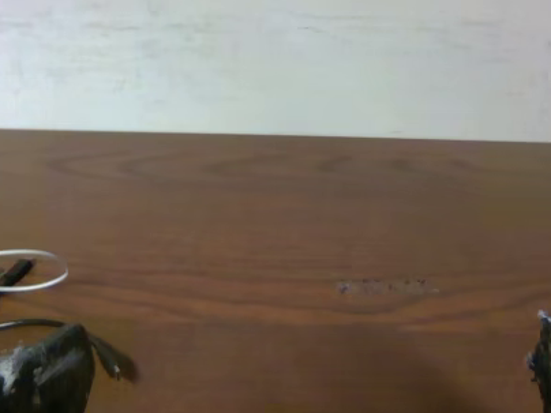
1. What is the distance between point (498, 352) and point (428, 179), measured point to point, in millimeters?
Around 247mm, point to point.
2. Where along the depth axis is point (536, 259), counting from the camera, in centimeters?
I'd say 37.3cm.
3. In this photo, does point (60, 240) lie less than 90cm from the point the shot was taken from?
yes
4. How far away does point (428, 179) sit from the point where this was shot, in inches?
The depth is 19.7in.
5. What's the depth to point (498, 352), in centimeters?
29.3cm, roughly.
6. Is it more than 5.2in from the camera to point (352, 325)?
yes
